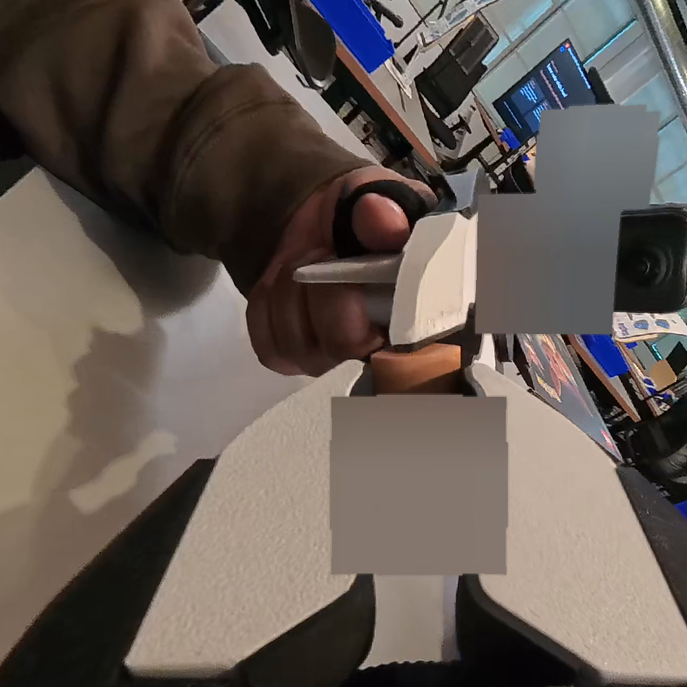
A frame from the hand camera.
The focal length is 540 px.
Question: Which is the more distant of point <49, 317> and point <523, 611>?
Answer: Point <49, 317>, I'd say.

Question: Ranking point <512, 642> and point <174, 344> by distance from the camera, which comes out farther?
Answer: The farther one is point <174, 344>.

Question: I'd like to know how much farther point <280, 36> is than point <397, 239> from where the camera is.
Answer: I'd say 43.1 centimetres.

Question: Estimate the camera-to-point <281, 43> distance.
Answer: It's roughly 62.2 centimetres from the lens.

